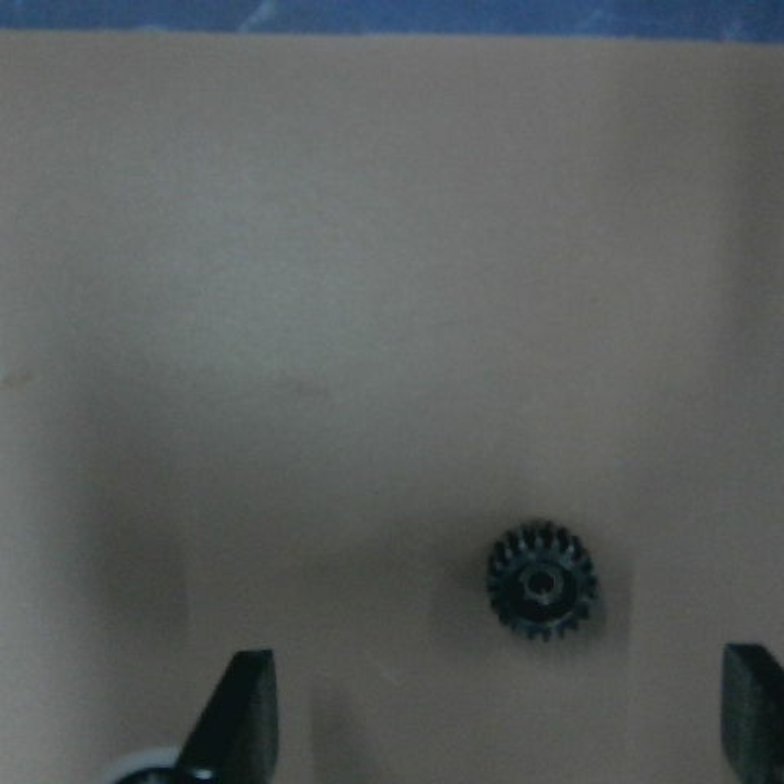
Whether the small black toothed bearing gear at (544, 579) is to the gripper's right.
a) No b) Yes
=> b
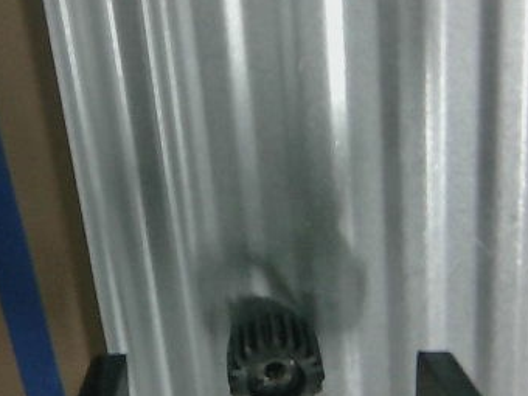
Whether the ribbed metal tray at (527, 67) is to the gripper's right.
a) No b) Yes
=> b
